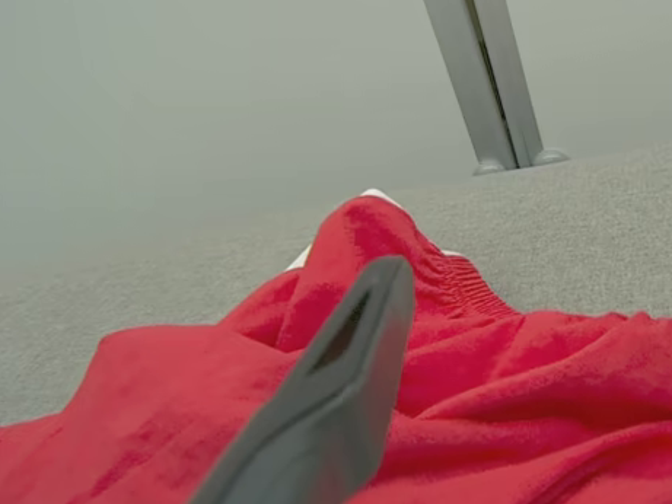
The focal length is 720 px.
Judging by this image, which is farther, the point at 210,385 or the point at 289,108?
the point at 289,108

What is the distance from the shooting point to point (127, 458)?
0.243m

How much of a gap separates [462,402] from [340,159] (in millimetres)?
624

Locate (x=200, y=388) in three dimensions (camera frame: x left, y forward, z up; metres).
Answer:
(0.039, 0.242, -0.042)

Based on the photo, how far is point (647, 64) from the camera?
63.9 centimetres

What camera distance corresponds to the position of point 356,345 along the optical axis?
95 millimetres

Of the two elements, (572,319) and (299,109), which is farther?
(299,109)

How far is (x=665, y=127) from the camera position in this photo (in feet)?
2.175

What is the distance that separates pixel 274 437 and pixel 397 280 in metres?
0.031

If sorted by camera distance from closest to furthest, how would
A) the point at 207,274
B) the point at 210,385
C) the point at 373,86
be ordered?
the point at 210,385 < the point at 207,274 < the point at 373,86

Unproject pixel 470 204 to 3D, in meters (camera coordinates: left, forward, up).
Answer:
(-0.078, 0.415, 0.027)

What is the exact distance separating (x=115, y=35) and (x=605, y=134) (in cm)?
52.6

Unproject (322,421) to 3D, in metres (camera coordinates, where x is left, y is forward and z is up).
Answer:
(0.001, 0.085, -0.019)

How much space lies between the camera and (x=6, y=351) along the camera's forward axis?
0.471 m

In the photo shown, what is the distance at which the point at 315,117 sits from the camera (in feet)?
2.633

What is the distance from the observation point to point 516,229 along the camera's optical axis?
0.368 m

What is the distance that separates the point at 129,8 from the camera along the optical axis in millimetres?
805

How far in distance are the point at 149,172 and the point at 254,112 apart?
0.169 meters

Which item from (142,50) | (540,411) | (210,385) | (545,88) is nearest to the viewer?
(540,411)

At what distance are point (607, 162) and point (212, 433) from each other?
27.8 cm

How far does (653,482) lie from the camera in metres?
0.182

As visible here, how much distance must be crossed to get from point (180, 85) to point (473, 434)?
0.700 m
